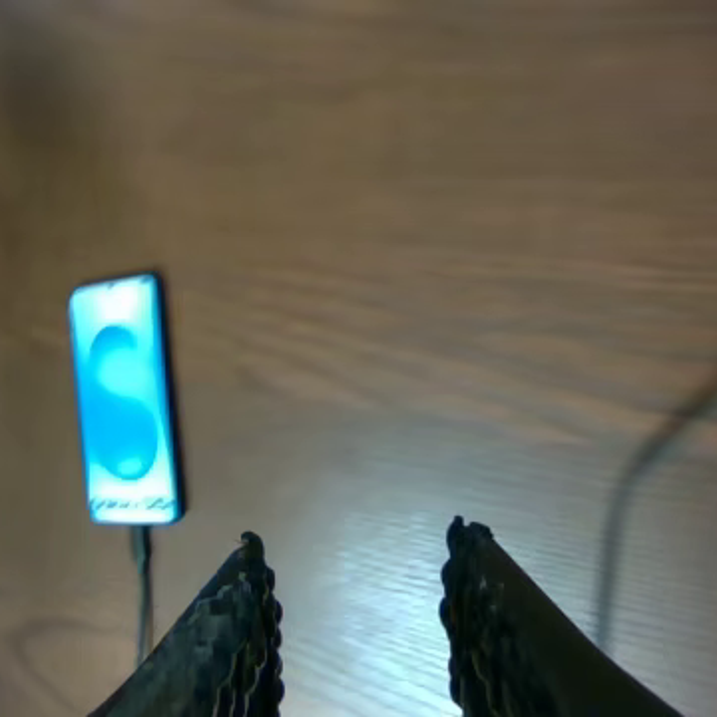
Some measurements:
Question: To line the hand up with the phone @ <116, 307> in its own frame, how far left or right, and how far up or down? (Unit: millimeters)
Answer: 144 mm left, then 73 mm down.

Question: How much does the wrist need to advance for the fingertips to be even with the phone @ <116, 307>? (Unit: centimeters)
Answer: 31.6 cm.

